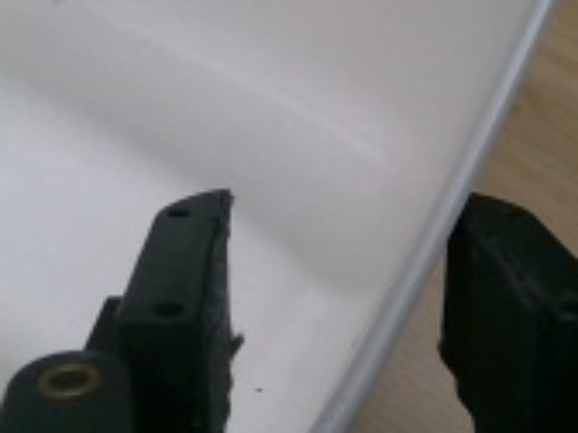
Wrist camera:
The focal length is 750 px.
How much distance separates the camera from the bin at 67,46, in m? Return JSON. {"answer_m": 0.282}
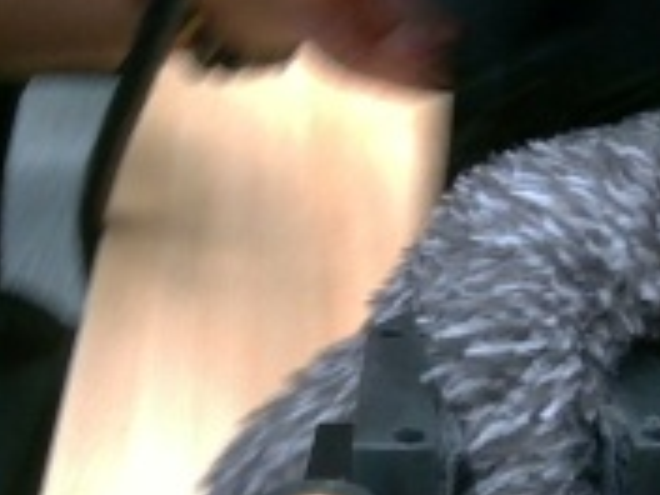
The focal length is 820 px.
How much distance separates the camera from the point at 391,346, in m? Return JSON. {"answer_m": 0.089}
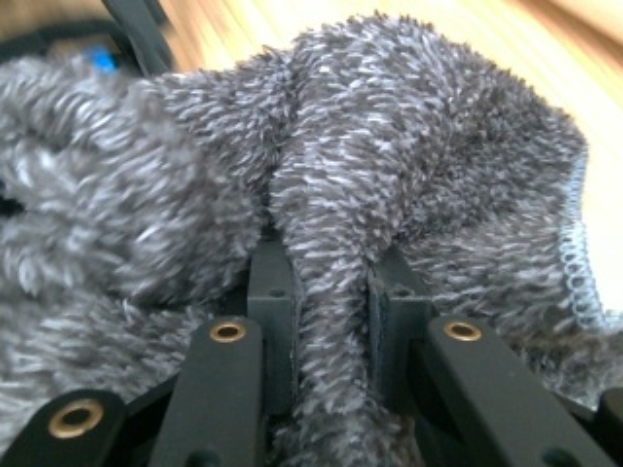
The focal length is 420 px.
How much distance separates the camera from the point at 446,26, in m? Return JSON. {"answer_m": 0.158}
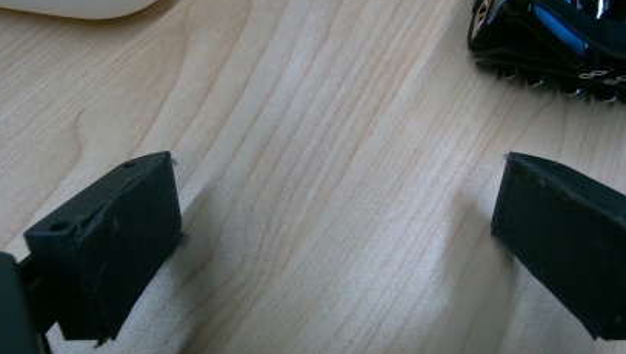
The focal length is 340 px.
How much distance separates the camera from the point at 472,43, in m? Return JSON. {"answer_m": 0.113}
